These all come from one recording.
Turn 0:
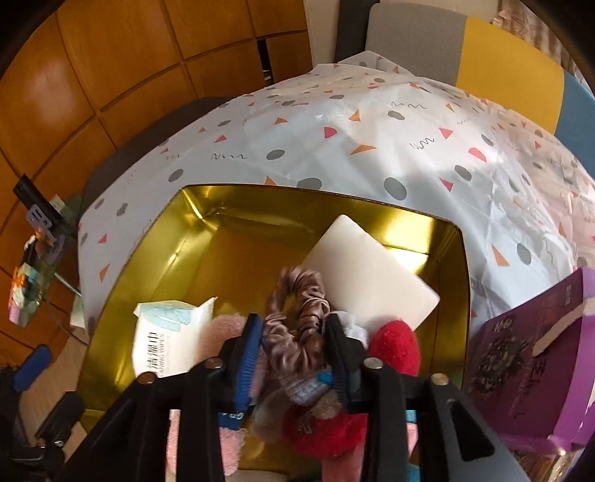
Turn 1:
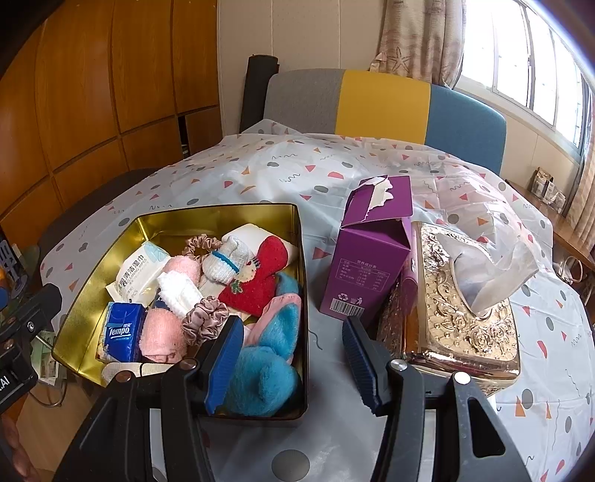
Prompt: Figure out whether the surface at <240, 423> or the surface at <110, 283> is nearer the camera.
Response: the surface at <240, 423>

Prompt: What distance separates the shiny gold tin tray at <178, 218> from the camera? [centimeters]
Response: around 33.5 centimetres

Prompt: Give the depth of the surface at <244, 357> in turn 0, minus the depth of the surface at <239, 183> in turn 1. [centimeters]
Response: -40.6 centimetres

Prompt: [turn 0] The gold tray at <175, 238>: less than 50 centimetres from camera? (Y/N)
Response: Y

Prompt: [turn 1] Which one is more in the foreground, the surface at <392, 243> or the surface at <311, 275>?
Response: the surface at <392, 243>

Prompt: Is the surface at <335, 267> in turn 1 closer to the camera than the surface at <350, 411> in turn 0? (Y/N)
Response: N

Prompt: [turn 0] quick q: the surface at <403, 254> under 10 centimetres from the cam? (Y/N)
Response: N

